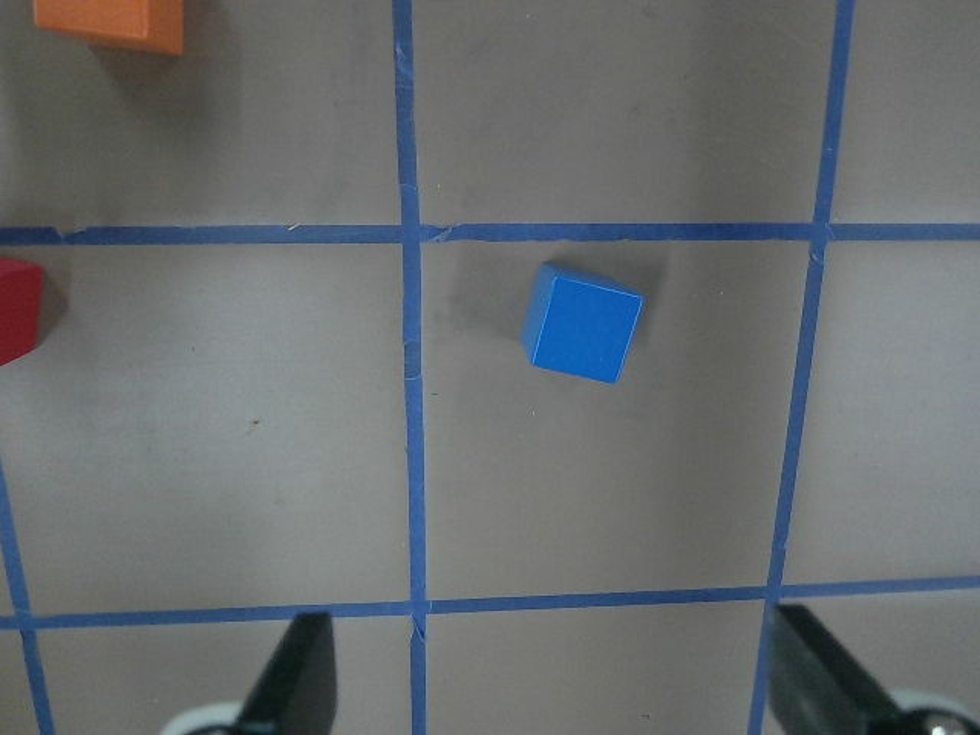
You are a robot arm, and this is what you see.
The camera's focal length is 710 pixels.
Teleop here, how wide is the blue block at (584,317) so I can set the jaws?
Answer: ~5.7 centimetres
